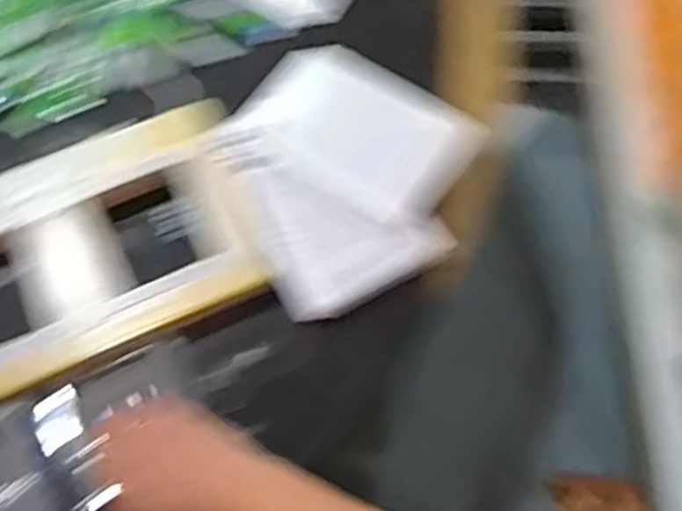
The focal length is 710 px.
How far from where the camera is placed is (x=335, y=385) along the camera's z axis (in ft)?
1.952

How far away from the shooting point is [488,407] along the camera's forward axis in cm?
146.9

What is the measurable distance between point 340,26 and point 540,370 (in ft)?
3.104

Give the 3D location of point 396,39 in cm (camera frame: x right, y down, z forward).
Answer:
(5.2, -20.0, 65.6)

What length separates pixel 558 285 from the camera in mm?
1439

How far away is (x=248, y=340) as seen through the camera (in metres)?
0.584

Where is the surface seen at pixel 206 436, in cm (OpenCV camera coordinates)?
(-9.1, 12.2, 47.5)

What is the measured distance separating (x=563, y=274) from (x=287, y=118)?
3.171ft

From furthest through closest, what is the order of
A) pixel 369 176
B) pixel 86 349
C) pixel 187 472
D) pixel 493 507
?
pixel 493 507 → pixel 369 176 → pixel 86 349 → pixel 187 472

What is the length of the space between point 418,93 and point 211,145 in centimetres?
19.3

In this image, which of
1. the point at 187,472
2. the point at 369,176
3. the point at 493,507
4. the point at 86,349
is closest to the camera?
the point at 187,472

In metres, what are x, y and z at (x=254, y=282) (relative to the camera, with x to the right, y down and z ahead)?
(-0.069, 0.021, 0.563)

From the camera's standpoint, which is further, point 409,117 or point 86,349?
point 409,117

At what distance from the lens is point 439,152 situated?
60.3cm

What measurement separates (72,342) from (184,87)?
0.809 feet

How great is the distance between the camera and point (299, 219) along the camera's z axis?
1.926ft

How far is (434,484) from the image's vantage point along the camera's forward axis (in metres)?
1.457

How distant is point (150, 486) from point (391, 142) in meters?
0.336

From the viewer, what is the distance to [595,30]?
683 millimetres

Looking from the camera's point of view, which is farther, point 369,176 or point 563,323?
point 563,323

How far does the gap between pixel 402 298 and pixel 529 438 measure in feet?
2.912

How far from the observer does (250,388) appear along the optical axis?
0.569 m

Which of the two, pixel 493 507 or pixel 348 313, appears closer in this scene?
pixel 348 313
